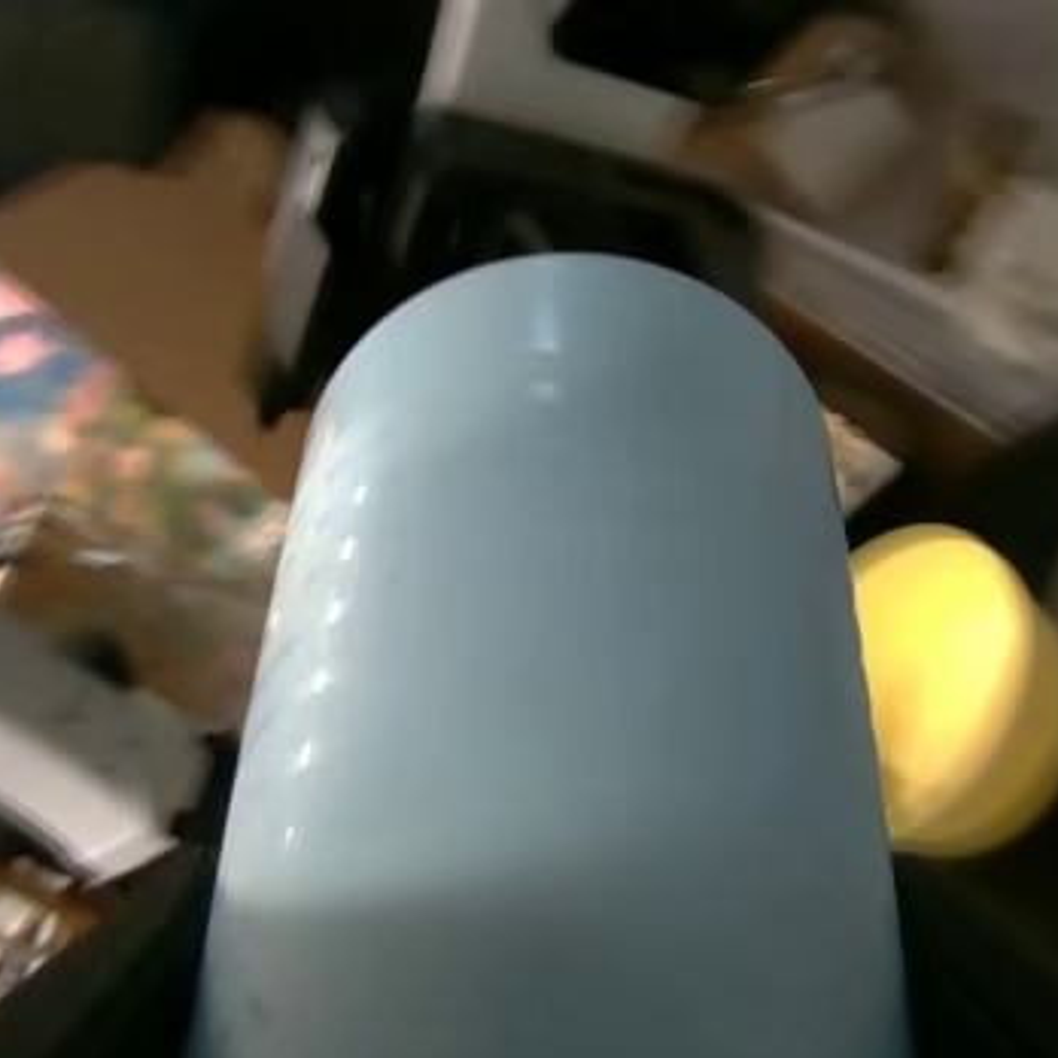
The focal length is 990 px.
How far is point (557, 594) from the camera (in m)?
0.08
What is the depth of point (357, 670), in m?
0.08
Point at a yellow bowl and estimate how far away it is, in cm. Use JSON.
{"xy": [968, 658], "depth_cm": 35.7}
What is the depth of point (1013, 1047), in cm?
7.2
